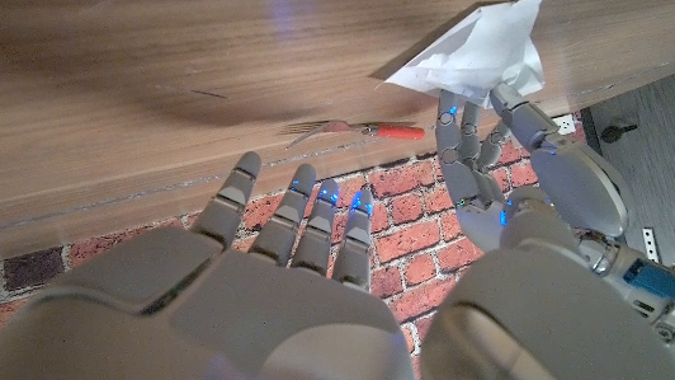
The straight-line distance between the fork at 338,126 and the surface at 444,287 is 58.0 centimeters.
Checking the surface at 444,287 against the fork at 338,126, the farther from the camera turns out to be the surface at 444,287.
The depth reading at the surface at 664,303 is 18.2 centimeters.
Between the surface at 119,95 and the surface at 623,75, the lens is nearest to the surface at 119,95.
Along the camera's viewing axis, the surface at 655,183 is 159.5 centimeters out.
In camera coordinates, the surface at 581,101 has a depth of 62.2 centimeters.
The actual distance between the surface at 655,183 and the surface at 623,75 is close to 173.2 centimeters.
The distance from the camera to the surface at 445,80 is 21.0 centimeters.
